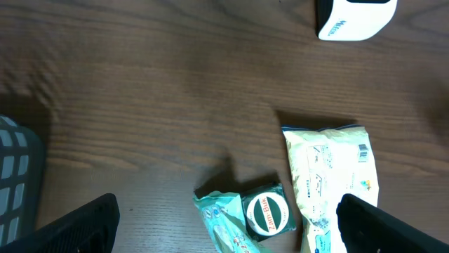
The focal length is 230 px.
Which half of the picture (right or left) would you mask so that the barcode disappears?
right
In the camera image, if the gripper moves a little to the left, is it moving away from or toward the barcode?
away from
